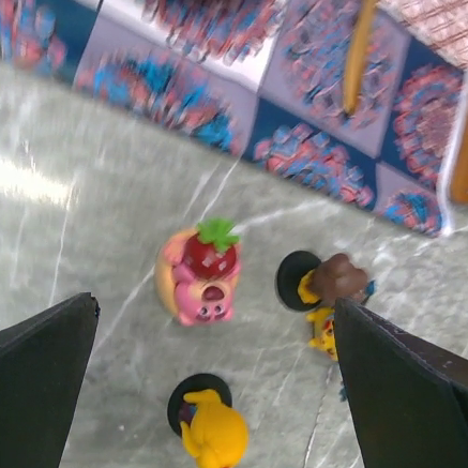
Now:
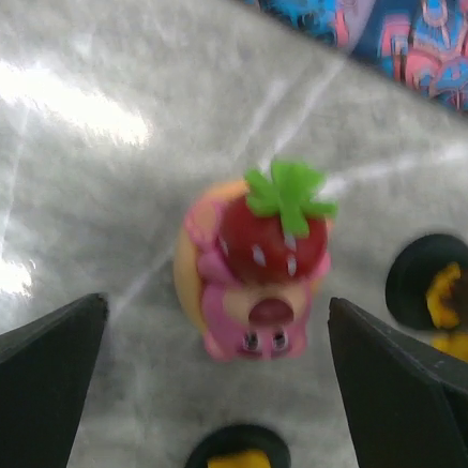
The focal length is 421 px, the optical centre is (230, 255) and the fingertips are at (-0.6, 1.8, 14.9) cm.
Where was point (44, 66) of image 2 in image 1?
[79, 176]
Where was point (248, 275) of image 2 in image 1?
[200, 275]
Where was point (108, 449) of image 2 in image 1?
[121, 396]
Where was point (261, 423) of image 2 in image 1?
[211, 372]
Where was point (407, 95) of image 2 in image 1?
[273, 178]
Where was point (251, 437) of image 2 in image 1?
[206, 381]
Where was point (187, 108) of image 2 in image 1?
[156, 192]
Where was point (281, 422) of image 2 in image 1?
[223, 370]
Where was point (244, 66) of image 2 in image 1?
[185, 169]
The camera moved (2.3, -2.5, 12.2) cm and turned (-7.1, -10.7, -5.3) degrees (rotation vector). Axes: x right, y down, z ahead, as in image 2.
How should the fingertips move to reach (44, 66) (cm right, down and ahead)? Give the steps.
In image 1: (79, 176)
Lens distortion: small
With the camera's turn undone = (79, 176) rotated by (7.1, 10.7, 5.3) degrees = (170, 115)
Parallax in x = 170 - 44 = 126 px
Pixels from centre = 170 - 230 = -60 px
Depth = (focal length × move right - pixels from centre × move ahead) / parallax = (421 × 2.3 - (-60) × 12.2) / 126 = (968.3 - (-732)) / 126 = 1700.3 / 126 = 13.5 cm
Right of the camera = (x - centre x) × depth / focal length = (44 - 230) × 13.5 / 421 = -6.0 cm
Down from the camera = (y - centre y) × depth / focal length = (66 - 255) × 13.5 / 421 = -6.1 cm
From the fingertips = (right, down, depth) - fingertips = (-6.0, -6.1, 13.5) - (-0.6, 1.8, 14.9) = (-5.4, -7.9, -1.4) cm
Between the fingers? no
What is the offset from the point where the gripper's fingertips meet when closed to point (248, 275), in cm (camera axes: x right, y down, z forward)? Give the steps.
In image 1: (200, 275)
Lens distortion: small
With the camera's turn undone = (200, 275) rotated by (7.1, 10.7, 5.3) degrees = (280, 223)
Parallax in y = 223 - 275 = -52 px
Pixels from centre = 223 - 255 = -32 px
Depth = (focal length × move down - pixels from centre × move ahead) / parallax = (421 × (-2.5) - (-32) × 12.2) / (-52) = (-1052.5 - (-390.4)) / (-52) = -662.1 / (-52) = 12.7 cm
Right of the camera = (x - centre x) × depth / focal length = (248 - 230) × 12.7 / 421 = 0.5 cm
Down from the camera = (y - centre y) × depth / focal length = (275 - 255) × 12.7 / 421 = 0.6 cm
From the fingertips = (right, down, depth) - fingertips = (0.5, 0.6, 12.7) - (-0.6, 1.8, 14.9) = (1.1, -1.2, -2.2) cm
Between the fingers? no
